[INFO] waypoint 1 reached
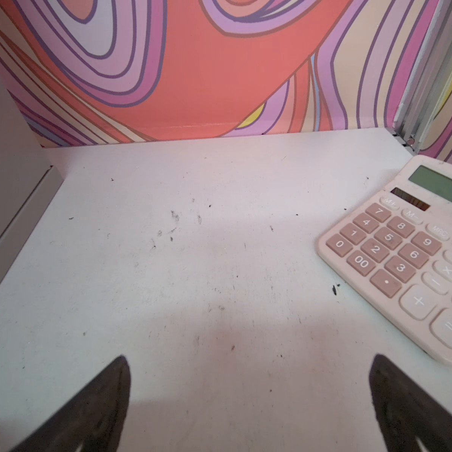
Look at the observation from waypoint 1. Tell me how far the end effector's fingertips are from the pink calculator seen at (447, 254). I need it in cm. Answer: 18.8 centimetres
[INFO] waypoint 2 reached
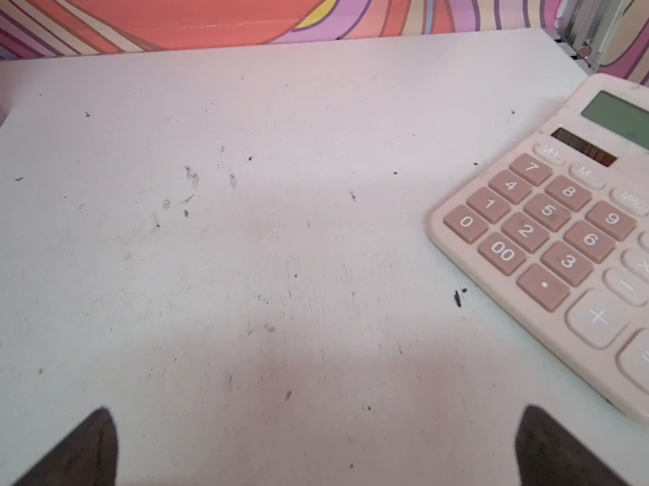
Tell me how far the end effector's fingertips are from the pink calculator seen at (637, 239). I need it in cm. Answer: 18.7 centimetres
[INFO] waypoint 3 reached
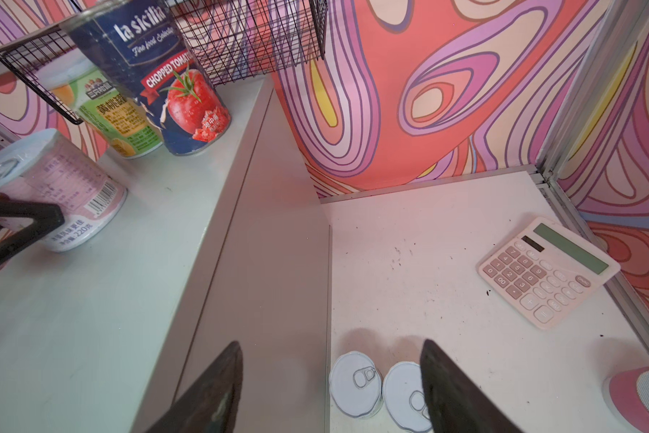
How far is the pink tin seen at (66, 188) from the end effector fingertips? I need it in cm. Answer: 23.5 centimetres
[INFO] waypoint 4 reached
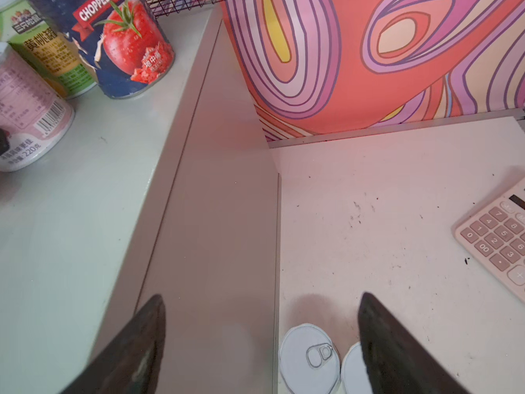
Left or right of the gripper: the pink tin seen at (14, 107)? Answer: left
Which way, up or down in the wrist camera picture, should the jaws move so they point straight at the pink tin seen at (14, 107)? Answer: up
